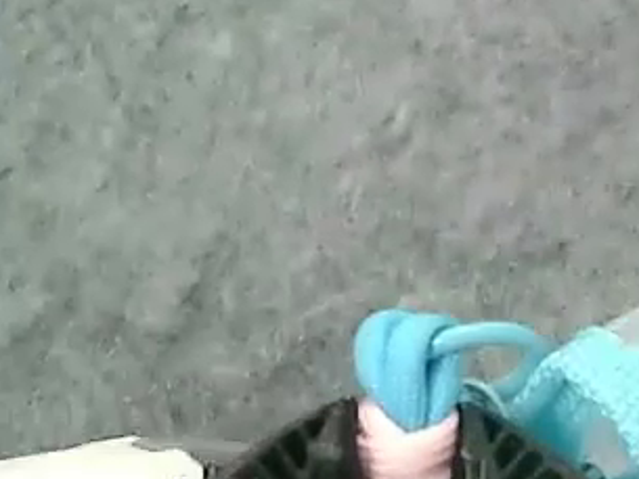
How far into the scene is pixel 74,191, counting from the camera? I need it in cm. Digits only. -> 31.2
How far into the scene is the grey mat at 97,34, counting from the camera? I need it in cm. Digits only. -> 31.8
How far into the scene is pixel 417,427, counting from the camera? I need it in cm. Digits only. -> 12.5
